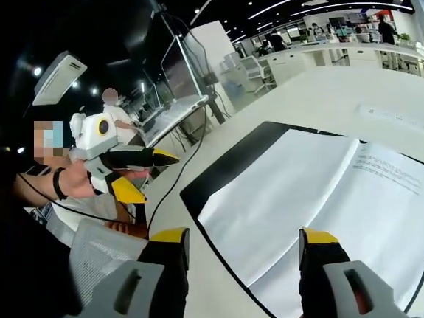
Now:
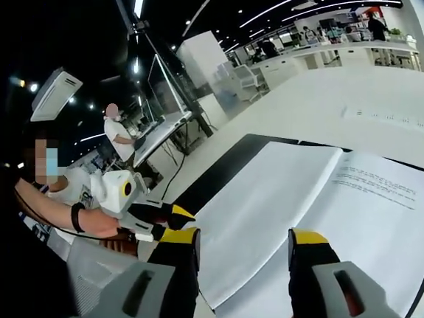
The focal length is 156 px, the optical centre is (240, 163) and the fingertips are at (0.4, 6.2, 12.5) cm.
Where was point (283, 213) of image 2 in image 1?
[306, 196]
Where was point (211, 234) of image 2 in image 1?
[232, 218]
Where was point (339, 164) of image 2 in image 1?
[357, 153]
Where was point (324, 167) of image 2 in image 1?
[343, 155]
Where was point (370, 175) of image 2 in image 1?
[384, 163]
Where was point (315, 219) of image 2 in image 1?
[337, 201]
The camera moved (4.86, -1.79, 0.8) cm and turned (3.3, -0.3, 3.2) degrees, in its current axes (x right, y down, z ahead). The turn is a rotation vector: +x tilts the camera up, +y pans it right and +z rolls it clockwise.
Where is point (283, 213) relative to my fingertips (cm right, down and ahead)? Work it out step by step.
Match in image 1: (306, 196)
Lens distortion: too large to triangulate
Depth by eye ≈ 19.6 cm
Right of the camera ≈ 5.8 cm
Down from the camera ≈ 6.7 cm
Offset = (right, down, depth) − fingertips = (5.8, 6.7, 19.6) − (0.4, 6.2, 12.5) = (5.4, 0.5, 7.1) cm
Between the fingers? no
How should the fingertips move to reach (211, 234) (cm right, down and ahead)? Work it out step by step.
Match in image 1: (232, 218)
Lens distortion: too large to triangulate
Depth by eye ≈ 22.7 cm
Right of the camera ≈ -4.6 cm
Down from the camera ≈ 11.4 cm
Offset = (right, down, depth) − fingertips = (-4.6, 11.4, 22.7) − (0.4, 6.2, 12.5) = (-5.0, 5.2, 10.2) cm
Between the fingers? no
